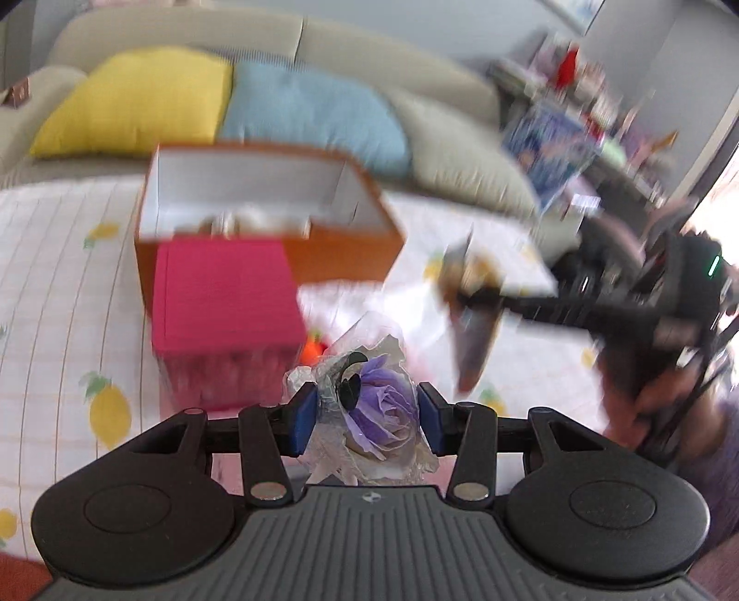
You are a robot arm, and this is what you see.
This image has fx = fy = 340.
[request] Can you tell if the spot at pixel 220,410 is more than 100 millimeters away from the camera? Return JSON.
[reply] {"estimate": true}
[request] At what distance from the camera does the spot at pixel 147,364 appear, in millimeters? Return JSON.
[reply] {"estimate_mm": 298}
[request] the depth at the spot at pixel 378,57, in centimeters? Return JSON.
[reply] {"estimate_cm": 106.8}
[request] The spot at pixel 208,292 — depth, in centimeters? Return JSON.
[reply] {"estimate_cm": 24.4}
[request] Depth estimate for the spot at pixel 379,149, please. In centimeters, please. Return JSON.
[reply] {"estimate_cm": 66.3}
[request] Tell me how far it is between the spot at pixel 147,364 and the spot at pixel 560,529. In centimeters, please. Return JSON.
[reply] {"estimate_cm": 36.6}
